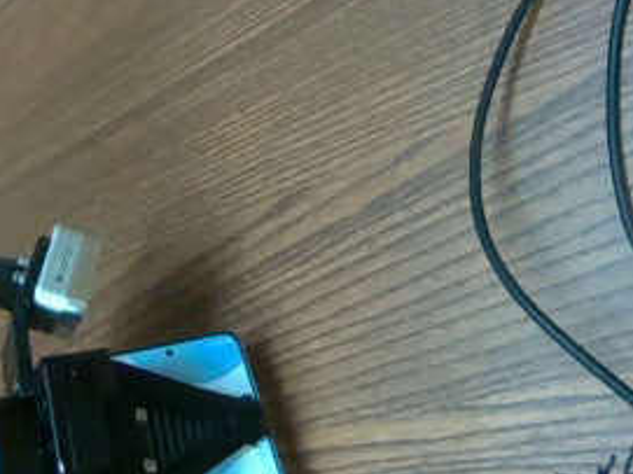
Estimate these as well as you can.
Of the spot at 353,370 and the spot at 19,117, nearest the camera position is the spot at 353,370.
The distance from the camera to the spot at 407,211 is 0.363 m.
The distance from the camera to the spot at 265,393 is 0.394 m.
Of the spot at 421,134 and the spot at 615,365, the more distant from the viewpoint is the spot at 421,134.
